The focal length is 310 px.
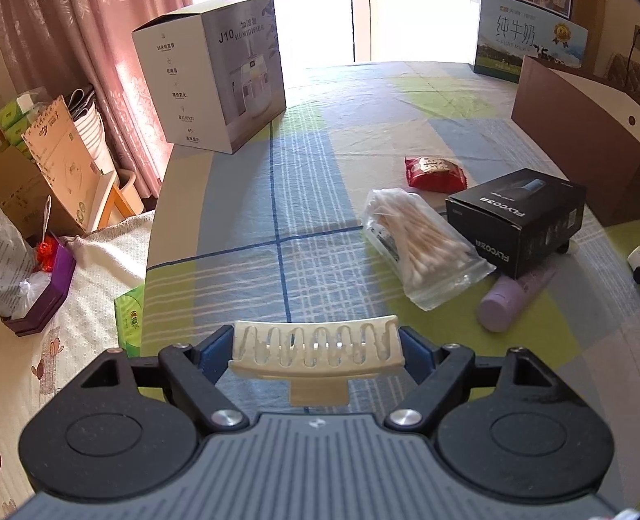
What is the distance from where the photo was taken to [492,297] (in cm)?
18.7

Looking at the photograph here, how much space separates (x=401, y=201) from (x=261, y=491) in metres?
0.206

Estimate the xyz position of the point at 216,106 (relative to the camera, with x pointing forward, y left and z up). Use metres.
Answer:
(0.300, 0.117, 0.174)

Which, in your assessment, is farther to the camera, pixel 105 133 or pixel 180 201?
pixel 105 133

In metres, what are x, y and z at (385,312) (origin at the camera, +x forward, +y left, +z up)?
(0.220, -0.048, -0.039)

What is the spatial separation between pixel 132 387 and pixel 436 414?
0.265ft

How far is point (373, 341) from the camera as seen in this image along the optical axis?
0.135m

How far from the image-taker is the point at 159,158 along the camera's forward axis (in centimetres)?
137.5

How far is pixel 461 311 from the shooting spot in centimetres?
21.3

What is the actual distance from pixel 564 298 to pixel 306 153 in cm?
31.6

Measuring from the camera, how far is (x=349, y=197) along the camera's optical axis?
0.295 m

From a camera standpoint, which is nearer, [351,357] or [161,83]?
[351,357]

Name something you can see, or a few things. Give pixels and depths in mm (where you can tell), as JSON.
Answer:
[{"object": "blue milk carton", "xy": [527, 37], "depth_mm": 406}, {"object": "purple box", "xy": [48, 293]}, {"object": "red snack packet", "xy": [435, 172], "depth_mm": 273}, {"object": "white humidifier box", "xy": [212, 74], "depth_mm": 266}, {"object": "green tissue pack", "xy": [131, 319], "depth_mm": 422}]

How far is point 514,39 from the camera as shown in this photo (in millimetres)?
426

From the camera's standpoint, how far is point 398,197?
0.217m

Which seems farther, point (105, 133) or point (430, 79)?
point (105, 133)

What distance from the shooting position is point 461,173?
287 millimetres

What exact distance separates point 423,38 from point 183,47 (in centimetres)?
170.3
